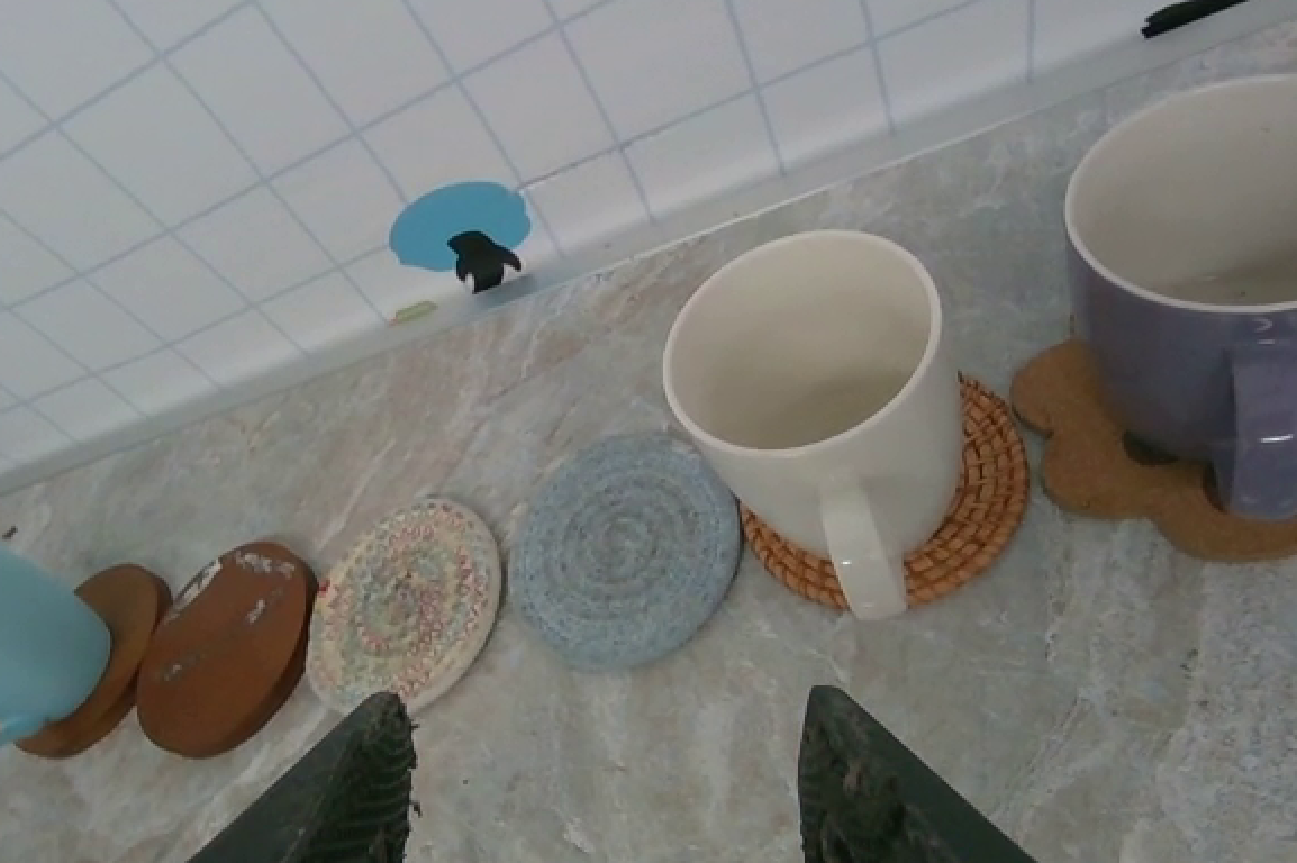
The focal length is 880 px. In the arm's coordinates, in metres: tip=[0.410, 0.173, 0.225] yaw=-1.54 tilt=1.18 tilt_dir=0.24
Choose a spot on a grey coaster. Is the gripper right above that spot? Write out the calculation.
Grey coaster: pixel (623, 547)
Spot straight below the gripper: below the picture
Gap right in the picture ≈ -0.093 m
Gap up in the picture ≈ 0.156 m
Picture right, in the arm's axes = (cos(yaw), sin(yaw)) = (cos(-1.54), sin(-1.54)) = (0.031, -1.000)
Picture up, in the arm's axes = (-sin(yaw), cos(yaw)) = (1.000, 0.031)
Move = gap right × picture right + gap up × picture up = -0.093 × (0.031, -1.000) + 0.156 × (1.000, 0.031) = (0.153, 0.098) m
New position = tip + move = (0.410, 0.173) + (0.153, 0.098) = (0.563, 0.271) m
Distance to move = √(0.153² + 0.098²) = 0.182 m
Lined up (within 0.02 m)? 0.182 ≥ 0.02, so no
